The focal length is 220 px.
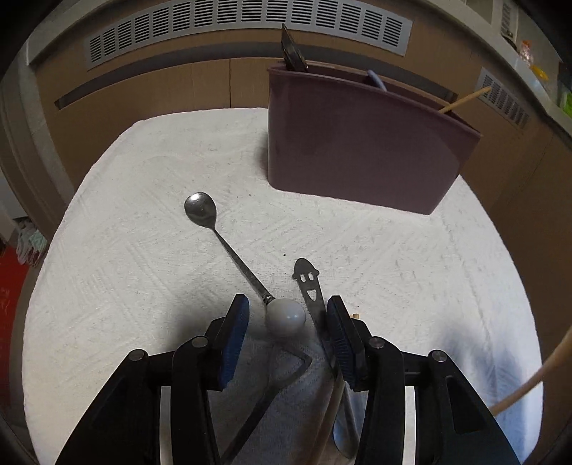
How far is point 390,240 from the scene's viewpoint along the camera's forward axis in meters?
0.17

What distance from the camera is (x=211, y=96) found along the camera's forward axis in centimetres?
30.4

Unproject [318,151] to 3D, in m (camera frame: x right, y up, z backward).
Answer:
(0.024, 0.070, -0.158)

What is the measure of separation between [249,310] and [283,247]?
0.170ft

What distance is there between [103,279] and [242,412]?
5.35 inches

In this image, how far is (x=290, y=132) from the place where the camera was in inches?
5.81

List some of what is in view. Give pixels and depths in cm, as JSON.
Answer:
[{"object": "white cloth", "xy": [125, 268], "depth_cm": 13.2}, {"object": "metal spoon", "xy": [284, 317], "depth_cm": 11.2}, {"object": "smiley-handled utensil", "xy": [307, 286], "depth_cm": 14.0}, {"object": "shovel-handled spoon", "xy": [286, 372], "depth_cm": 10.6}, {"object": "purple utensil holder", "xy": [358, 150], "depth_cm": 15.2}]

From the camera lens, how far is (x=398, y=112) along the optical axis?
0.12m

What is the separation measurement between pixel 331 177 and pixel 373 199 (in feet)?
0.15

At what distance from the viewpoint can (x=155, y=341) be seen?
0.349 ft

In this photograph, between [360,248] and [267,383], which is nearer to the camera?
[267,383]

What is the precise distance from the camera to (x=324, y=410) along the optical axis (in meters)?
0.09

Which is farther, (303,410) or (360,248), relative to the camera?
(360,248)

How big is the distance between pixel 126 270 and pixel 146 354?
94 millimetres

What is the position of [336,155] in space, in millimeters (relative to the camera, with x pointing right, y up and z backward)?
(38, 67, -158)

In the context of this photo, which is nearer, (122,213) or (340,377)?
(340,377)

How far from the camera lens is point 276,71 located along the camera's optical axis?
11.2 centimetres

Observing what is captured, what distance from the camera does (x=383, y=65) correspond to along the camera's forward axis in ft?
0.86
